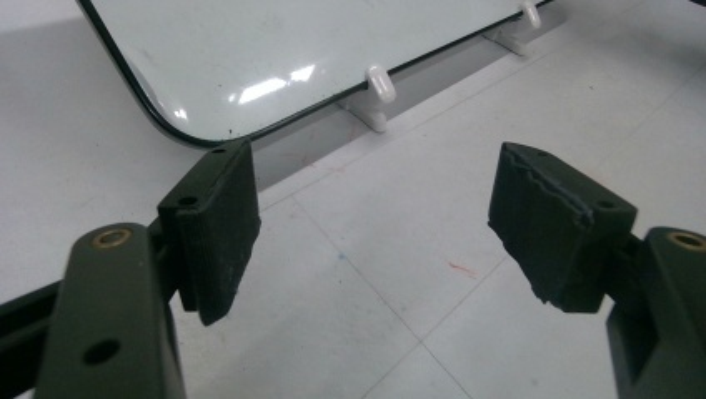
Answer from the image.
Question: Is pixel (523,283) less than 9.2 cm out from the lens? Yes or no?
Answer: no

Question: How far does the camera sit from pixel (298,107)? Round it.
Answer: 18 cm

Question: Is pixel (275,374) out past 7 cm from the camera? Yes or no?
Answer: yes

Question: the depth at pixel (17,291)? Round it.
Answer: 14 cm

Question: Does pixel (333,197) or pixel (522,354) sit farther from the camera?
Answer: pixel (333,197)

